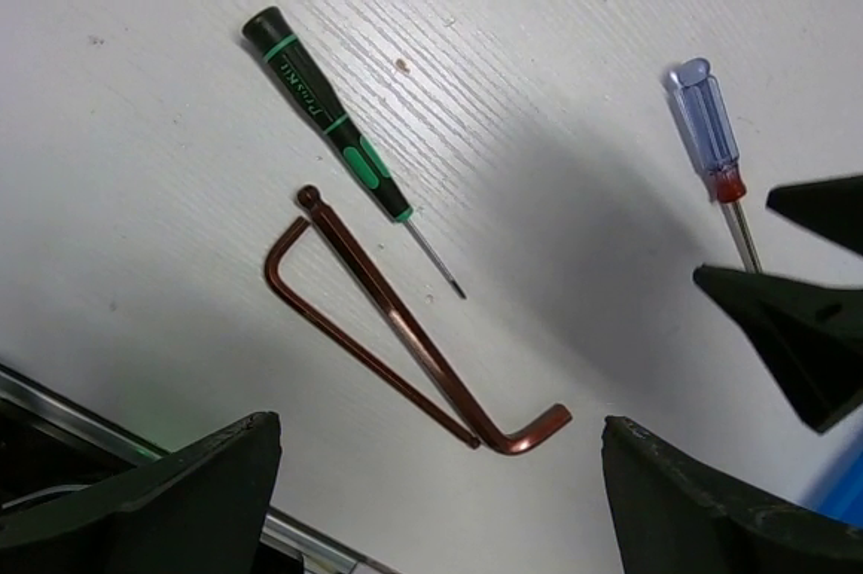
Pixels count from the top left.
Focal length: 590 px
After turning this image 90 degrees to the left, is the green-black screwdriver at (267, 30) in the top or bottom half?
bottom
If I tell you to grab whichever is farther left in the image, which do you take, the brown L-shaped hex key at (511, 445) or the green-black screwdriver at (267, 30)?
the green-black screwdriver
Scanning the photo from top to bottom, do you reach the brown L-shaped hex key at (511, 445) before the green-black screwdriver at (267, 30)?
no
